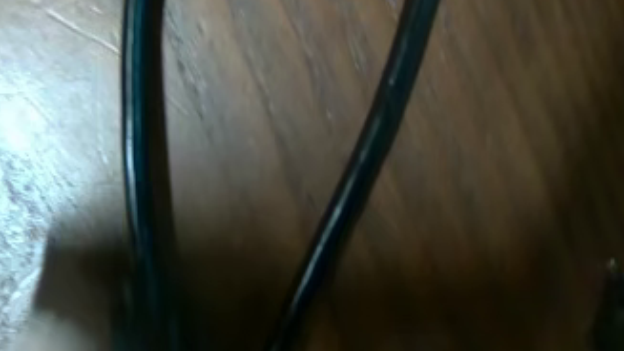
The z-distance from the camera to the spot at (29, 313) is 11.0 cm.
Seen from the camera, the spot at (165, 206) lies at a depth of 10.6 cm.
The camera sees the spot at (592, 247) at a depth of 10.9 cm.
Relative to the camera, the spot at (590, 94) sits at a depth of 10.4 cm.
